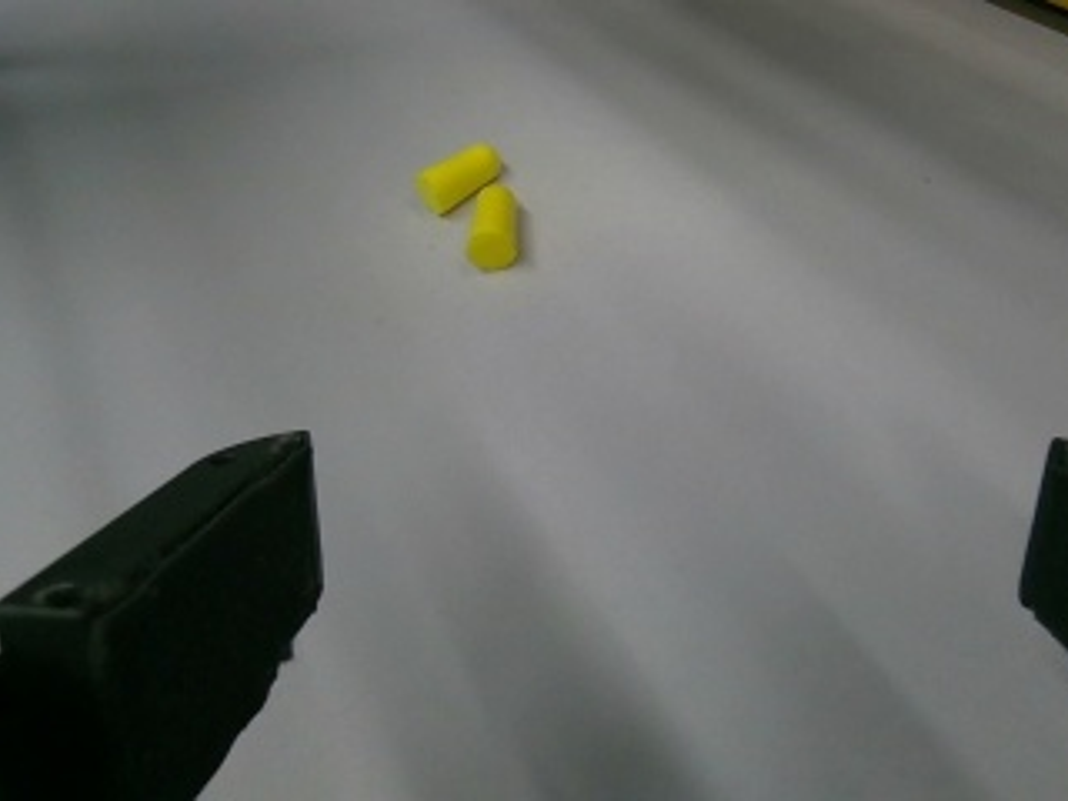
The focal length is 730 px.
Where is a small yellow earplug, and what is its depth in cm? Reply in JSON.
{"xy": [458, 175], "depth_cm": 20.0}
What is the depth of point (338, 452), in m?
0.162
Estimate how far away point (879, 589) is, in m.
0.129
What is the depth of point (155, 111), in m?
0.258
